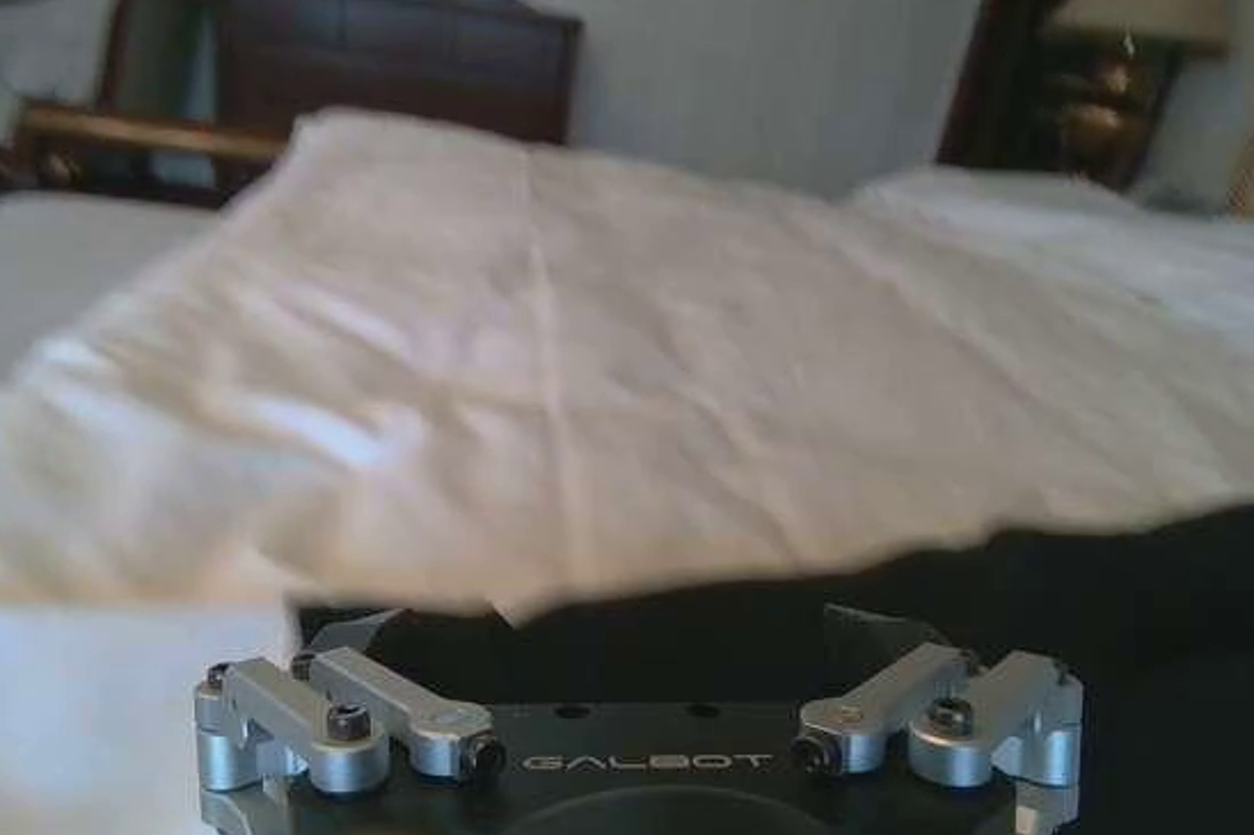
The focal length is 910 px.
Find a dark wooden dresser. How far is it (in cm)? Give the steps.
Location: (310, 42)
Edge pixels: (217, 47), (574, 64)
Size in the image = √((574 - 217)² + (64 - 47)²) = 357 px
Actual size ≈ 113.8 cm
Distance = focal length × actual size / size in the image = 910 × 113.8 / 357 = 290.1 cm
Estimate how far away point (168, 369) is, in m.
0.471
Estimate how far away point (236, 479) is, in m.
0.384
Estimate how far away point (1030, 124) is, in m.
3.473
